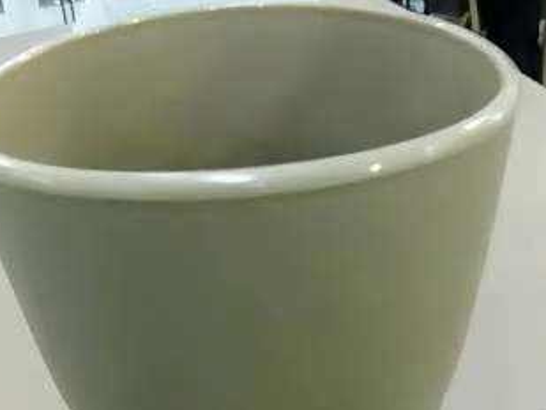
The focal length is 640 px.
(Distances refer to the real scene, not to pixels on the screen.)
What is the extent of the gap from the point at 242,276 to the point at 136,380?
23 millimetres

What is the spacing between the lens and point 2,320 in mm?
295

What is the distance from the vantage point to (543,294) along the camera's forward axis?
0.294 m

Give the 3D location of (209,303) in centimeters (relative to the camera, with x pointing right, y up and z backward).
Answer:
(-0.7, -1.0, -6.5)

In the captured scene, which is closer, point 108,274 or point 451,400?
point 108,274

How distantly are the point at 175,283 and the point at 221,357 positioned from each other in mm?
11

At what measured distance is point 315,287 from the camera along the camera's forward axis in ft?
0.214

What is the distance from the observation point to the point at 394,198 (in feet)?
0.206

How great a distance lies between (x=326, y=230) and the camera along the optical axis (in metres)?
0.062

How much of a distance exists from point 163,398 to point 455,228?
4.1 cm

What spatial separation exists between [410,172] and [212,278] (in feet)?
0.073

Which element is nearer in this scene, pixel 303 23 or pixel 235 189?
pixel 235 189

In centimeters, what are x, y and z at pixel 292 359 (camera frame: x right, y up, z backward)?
(0.2, -1.7, -7.0)

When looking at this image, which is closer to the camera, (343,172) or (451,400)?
(343,172)

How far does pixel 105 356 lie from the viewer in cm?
7.4

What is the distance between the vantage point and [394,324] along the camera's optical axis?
0.240 feet

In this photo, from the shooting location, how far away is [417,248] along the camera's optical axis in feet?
0.224

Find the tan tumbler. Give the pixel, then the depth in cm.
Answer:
(235, 299), 6.5 cm
